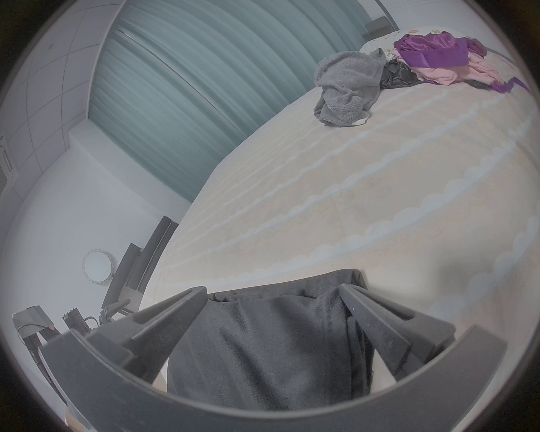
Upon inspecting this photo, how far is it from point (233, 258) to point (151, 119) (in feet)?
7.091

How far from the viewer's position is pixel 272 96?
43.38 inches

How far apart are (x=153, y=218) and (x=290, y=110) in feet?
7.761

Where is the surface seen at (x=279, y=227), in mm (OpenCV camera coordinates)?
(13, 14, 196)

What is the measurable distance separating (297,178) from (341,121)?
141mm

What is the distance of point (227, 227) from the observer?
12.23 inches

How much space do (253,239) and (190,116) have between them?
1.760 m

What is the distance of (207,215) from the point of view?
484 millimetres

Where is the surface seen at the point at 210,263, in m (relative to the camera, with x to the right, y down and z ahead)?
(-0.117, 0.092, 0.270)

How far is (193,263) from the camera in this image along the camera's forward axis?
33.0 cm

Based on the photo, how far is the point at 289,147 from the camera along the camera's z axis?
0.341 metres

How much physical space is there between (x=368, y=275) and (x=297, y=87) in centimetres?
149.7

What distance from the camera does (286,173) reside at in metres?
0.272

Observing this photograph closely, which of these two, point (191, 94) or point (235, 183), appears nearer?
point (235, 183)

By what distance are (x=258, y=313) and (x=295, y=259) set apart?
0.212 feet

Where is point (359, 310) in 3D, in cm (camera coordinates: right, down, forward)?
(5.0, 5.2, 6.4)

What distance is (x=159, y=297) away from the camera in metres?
0.393

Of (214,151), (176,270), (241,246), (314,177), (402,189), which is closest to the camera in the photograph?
(402,189)

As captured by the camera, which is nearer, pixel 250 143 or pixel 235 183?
pixel 235 183

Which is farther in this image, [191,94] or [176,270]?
[191,94]

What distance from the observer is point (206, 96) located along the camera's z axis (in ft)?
3.650

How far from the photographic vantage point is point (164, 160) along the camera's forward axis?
175.6cm

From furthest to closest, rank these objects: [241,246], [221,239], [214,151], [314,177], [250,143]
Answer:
[214,151], [250,143], [221,239], [241,246], [314,177]
